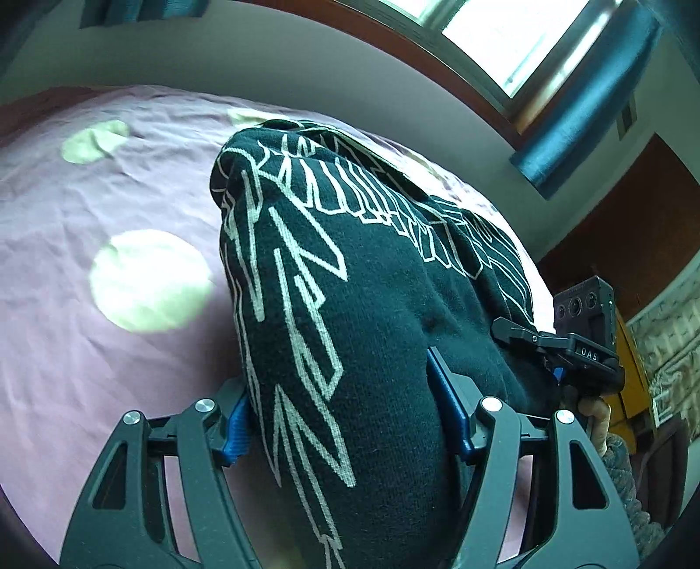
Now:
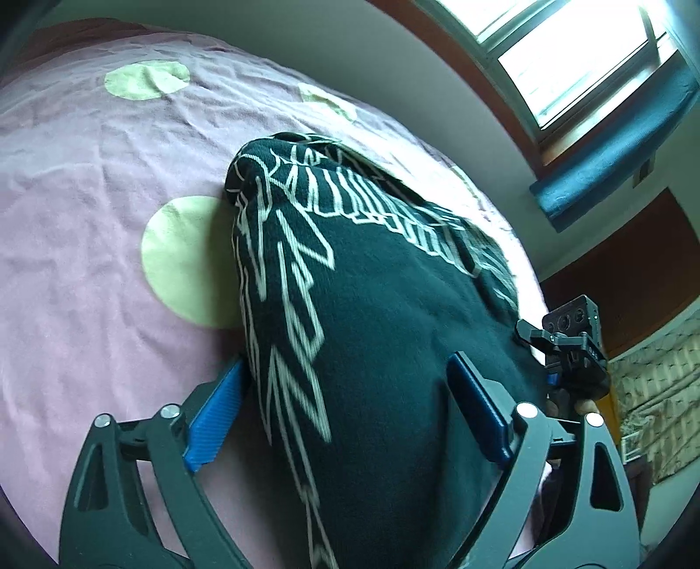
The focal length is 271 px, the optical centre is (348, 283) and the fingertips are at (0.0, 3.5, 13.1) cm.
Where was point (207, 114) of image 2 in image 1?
[140, 161]
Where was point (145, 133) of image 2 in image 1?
[93, 188]
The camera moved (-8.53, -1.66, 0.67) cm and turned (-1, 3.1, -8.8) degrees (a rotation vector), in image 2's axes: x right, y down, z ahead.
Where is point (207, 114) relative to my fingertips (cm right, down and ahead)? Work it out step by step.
Same point in image 1: (140, 161)
Lens distortion: too large to triangulate
Depth ~ 18.9 cm
Right of the camera ~ -13.1 cm
Down from the camera ~ -15.7 cm
Offset = (right, down, depth) - fingertips = (-13.1, -15.7, 18.9) - (0.0, 3.5, 13.1) = (-13.1, -19.2, 5.8) cm
Between the fingers? no
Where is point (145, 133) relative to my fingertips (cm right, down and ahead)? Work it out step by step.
Same point in image 1: (93, 188)
Lens distortion: too large to triangulate
Depth ~ 14.1 cm
Right of the camera ~ -15.9 cm
Down from the camera ~ -11.7 cm
Offset = (right, down, depth) - fingertips = (-15.9, -11.7, 14.1) - (0.0, 3.5, 13.1) = (-15.9, -15.2, 1.0) cm
Between the fingers? no
